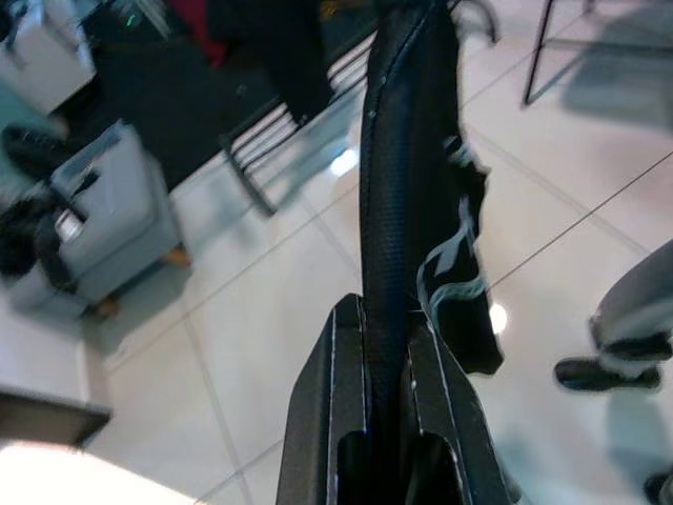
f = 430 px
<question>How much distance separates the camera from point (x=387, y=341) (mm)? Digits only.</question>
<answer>79</answer>
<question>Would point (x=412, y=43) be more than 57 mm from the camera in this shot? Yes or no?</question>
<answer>yes</answer>
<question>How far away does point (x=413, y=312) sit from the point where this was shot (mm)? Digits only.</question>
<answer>90</answer>
